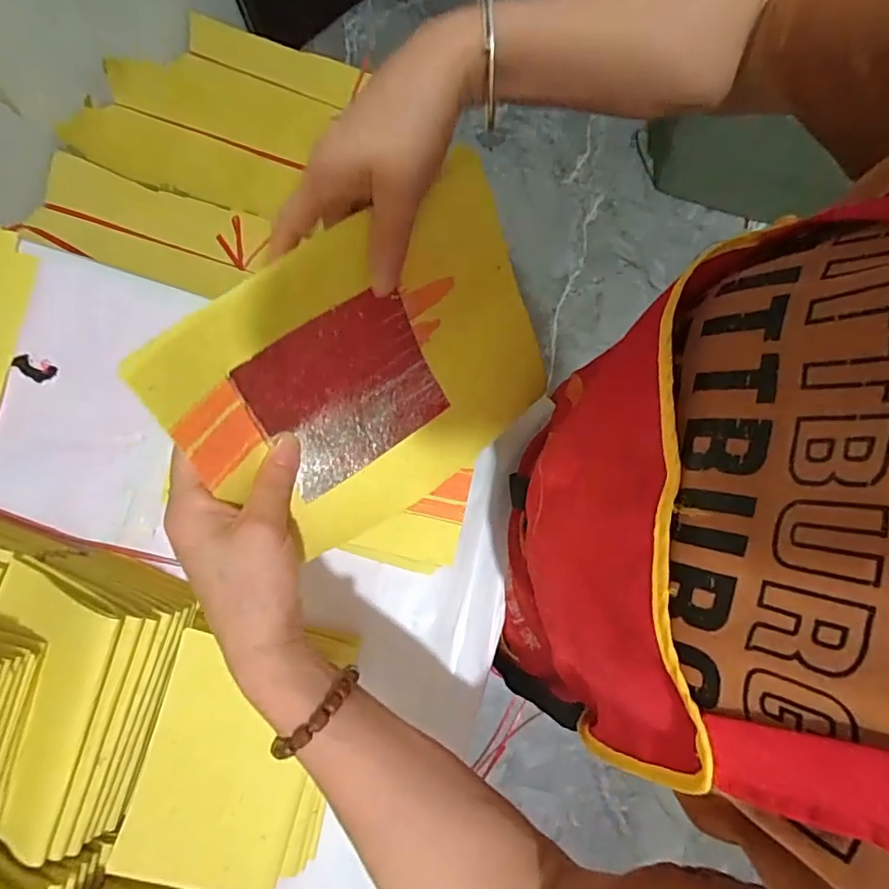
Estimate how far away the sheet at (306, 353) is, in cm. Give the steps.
Edges: (150, 413), (493, 197)
Physical span ~ 23.0 cm
Span in the image = sqrt((493 - 150)**2 + (413 - 197)**2) = 405 px
Focal length ~ 560 px
Depth = focal length * physical span / span in the image = 560 * 23.0 / 405 = 31.8 cm
